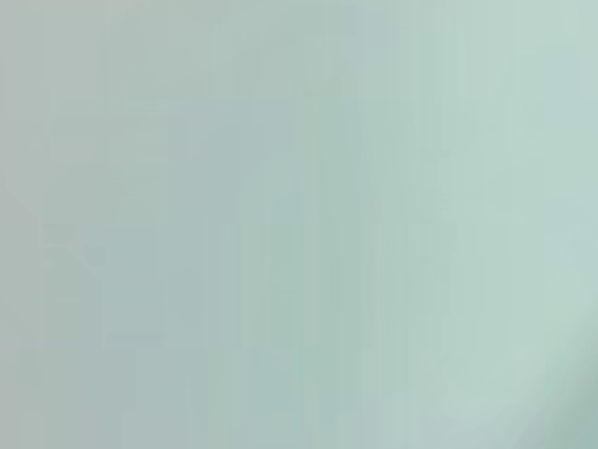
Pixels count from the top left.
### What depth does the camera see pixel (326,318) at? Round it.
42 cm

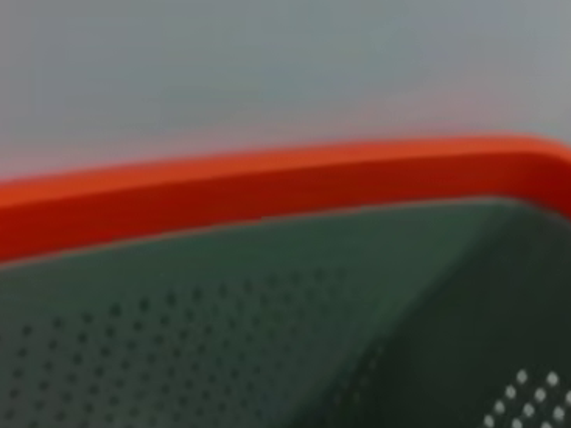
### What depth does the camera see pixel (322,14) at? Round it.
28 cm

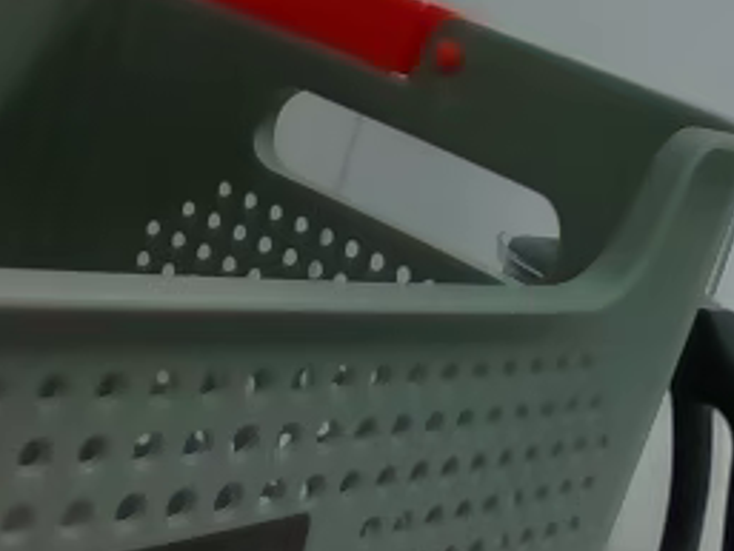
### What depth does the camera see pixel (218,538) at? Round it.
29 cm

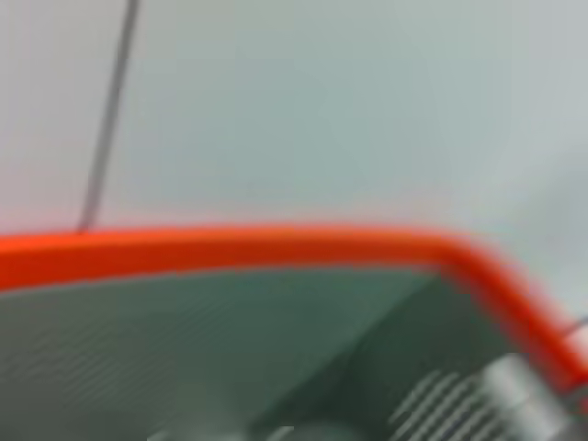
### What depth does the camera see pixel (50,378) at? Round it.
29 cm

